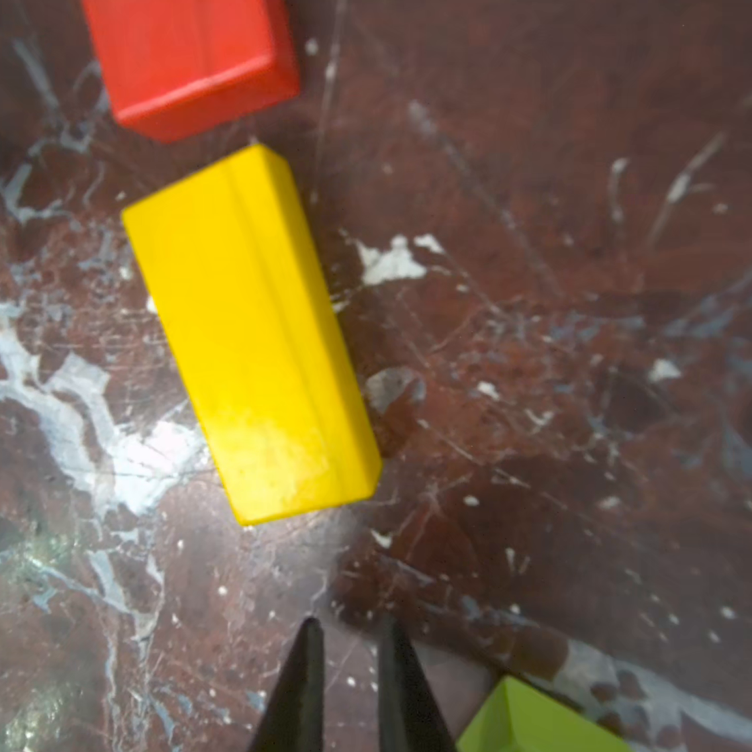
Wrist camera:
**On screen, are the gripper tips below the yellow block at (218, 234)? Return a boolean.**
true

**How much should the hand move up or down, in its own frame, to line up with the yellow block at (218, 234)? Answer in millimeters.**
up: 75 mm

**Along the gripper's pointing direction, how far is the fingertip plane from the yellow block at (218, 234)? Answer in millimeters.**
15 mm

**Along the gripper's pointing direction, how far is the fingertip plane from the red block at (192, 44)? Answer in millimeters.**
21 mm

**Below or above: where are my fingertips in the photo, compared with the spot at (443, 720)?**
above

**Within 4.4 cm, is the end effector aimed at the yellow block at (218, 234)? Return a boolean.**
false

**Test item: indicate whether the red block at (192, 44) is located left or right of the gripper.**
left

